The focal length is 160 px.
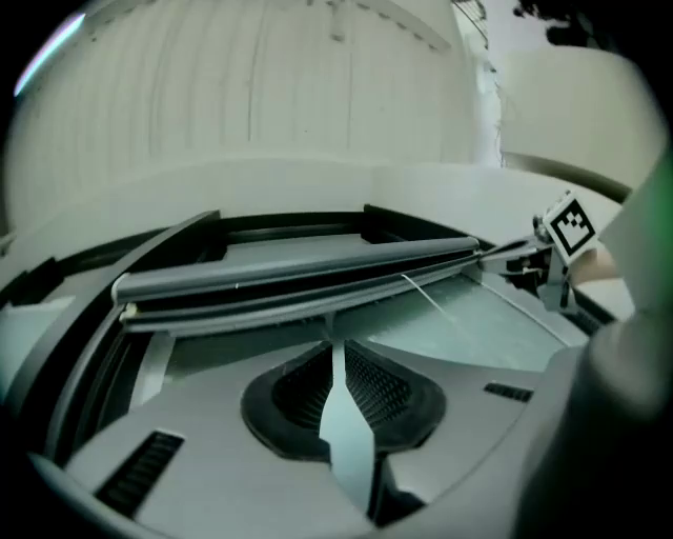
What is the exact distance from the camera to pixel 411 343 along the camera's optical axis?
21.1cm

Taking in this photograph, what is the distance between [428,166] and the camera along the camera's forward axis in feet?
1.83

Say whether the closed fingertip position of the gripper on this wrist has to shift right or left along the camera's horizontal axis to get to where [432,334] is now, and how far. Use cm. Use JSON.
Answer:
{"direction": "right", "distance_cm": 14.8}

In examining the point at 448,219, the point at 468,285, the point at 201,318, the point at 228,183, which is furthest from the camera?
the point at 228,183

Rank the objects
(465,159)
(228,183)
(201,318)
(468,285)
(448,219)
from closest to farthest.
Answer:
(201,318), (468,285), (448,219), (228,183), (465,159)

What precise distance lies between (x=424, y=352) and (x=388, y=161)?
1.51 m

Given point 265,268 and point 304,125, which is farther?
point 304,125

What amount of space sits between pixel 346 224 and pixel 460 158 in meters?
1.70

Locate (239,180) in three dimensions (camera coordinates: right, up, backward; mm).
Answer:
(-482, 427, -654)

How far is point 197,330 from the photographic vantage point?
0.15 m

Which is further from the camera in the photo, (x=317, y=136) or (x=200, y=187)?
(x=317, y=136)

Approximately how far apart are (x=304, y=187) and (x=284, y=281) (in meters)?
0.77

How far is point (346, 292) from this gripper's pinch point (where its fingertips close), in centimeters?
10.2

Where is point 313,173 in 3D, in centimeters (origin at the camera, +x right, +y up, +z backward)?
(-12.5, 51.0, -78.3)

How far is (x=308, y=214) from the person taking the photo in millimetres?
846

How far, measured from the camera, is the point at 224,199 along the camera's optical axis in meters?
0.66

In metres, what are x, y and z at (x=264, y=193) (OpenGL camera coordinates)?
(-0.373, 0.381, -0.733)

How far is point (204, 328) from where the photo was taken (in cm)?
15.2

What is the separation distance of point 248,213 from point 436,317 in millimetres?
892

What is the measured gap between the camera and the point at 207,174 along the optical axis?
0.57 meters

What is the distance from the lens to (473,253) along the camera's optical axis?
0.38 m

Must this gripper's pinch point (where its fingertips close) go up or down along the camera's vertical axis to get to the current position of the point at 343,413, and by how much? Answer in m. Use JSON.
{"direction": "down", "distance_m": 0.102}

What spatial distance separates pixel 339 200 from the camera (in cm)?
91.0

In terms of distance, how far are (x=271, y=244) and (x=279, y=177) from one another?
0.35 metres

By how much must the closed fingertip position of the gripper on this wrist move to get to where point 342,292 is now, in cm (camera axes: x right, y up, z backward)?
(-0.1, 2.0, -9.7)

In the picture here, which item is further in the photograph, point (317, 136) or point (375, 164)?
point (375, 164)

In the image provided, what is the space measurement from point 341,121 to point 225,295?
1364 millimetres
